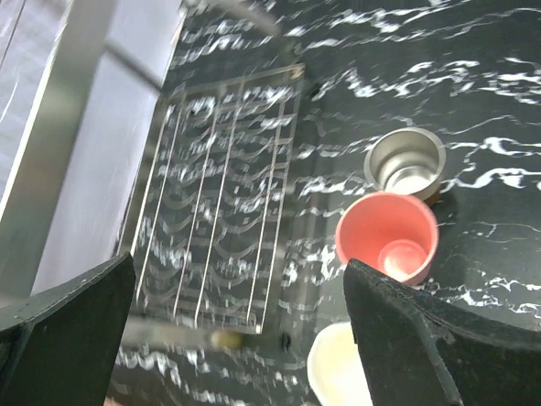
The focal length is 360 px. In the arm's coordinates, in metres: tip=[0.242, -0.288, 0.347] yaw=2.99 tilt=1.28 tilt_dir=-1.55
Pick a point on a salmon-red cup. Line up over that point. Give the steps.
Salmon-red cup: pixel (387, 229)
Where the gripper would land: (380, 326)
Gap right in the image ≈ 0.028 m
Gap up in the image ≈ 0.099 m
Image right, in the arm's axes = (cos(yaw), sin(yaw)) = (cos(2.99), sin(2.99)) = (-0.989, 0.151)
Image up, in the arm's axes = (-sin(yaw), cos(yaw)) = (-0.151, -0.989)
Move = gap right · image right + gap up · image up = 0.028 · (-0.989, 0.151) + 0.099 · (-0.151, -0.989) = (-0.043, -0.094) m
Target = tip + move = (0.242, -0.288) + (-0.043, -0.094) = (0.199, -0.382) m
Length of the move = √((-0.043)² + (-0.094)²) = 0.103 m
Lined up already (within 0.02 m)? 0.103 ≥ 0.02, so no
